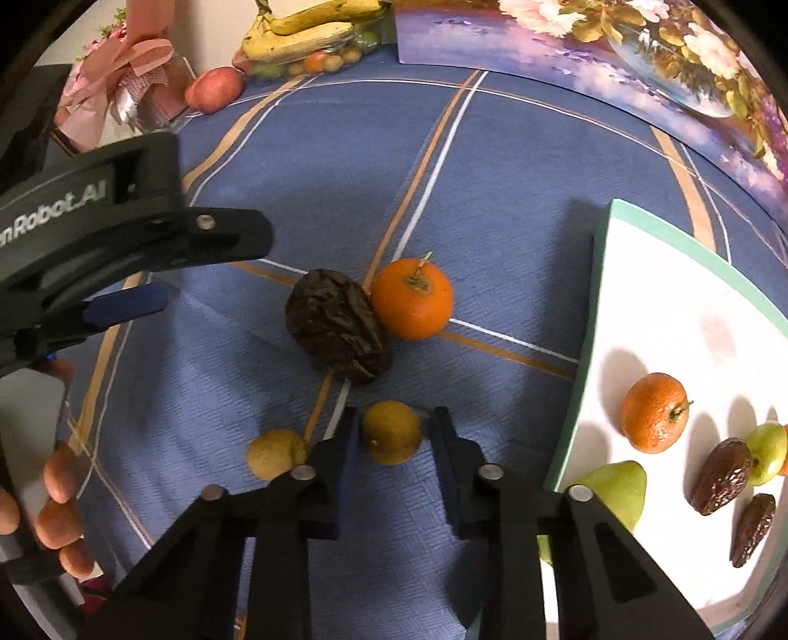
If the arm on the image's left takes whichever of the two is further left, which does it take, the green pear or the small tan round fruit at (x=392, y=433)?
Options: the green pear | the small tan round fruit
the small tan round fruit
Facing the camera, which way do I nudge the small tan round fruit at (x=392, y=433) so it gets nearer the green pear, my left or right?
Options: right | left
left
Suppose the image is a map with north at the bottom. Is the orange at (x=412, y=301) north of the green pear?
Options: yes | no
no
